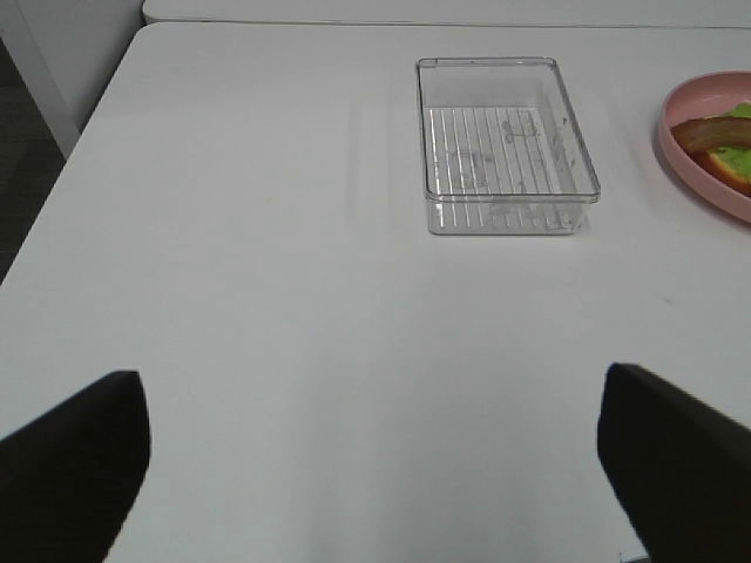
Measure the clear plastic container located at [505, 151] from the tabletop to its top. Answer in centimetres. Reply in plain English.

It stands 4.4 centimetres high.

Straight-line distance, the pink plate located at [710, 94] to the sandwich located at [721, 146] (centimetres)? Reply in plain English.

Close to 9.4 centimetres.

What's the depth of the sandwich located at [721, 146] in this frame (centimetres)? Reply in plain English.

The camera is 51.2 centimetres from the sandwich located at [721, 146].

